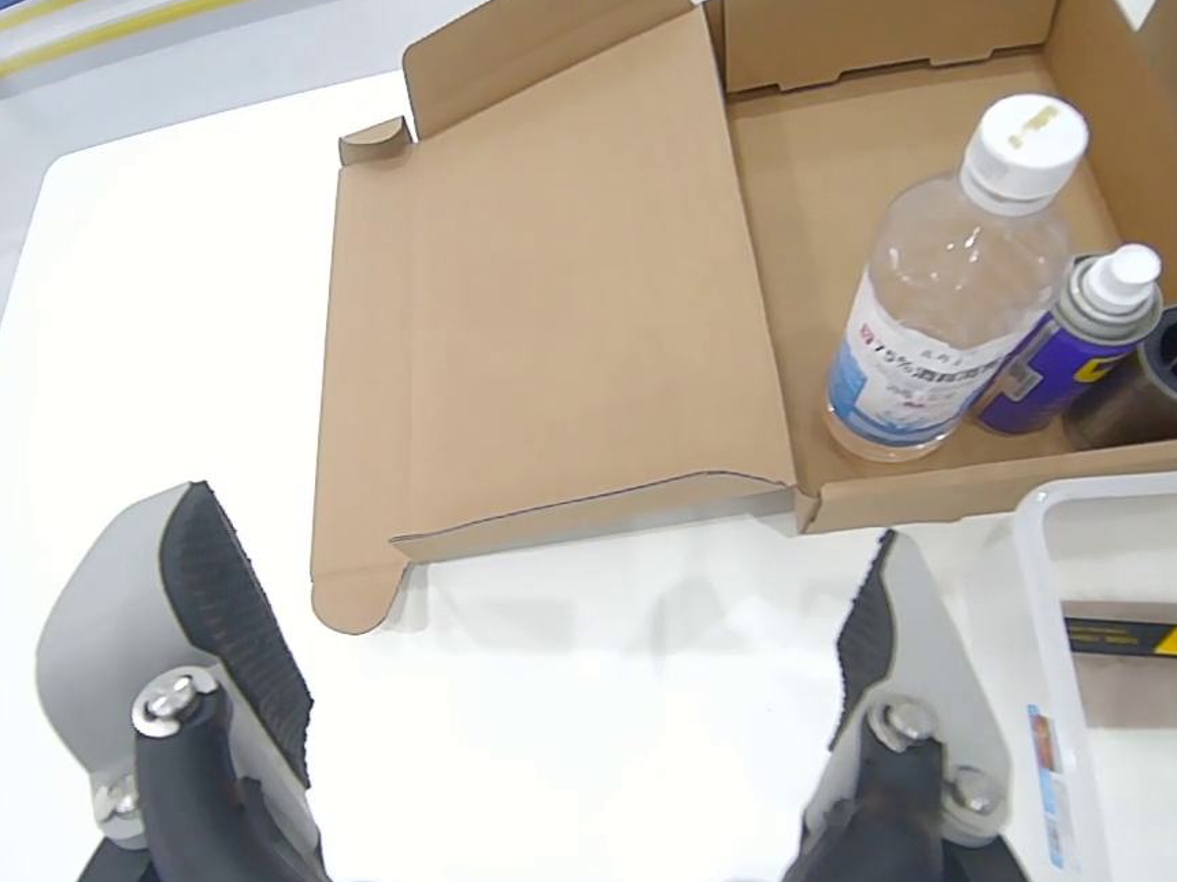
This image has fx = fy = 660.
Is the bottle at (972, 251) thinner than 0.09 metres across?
yes

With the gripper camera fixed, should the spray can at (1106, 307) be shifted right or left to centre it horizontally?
left

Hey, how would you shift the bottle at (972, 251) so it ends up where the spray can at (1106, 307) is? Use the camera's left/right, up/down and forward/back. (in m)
right 0.075, down 0.007, forward 0.033

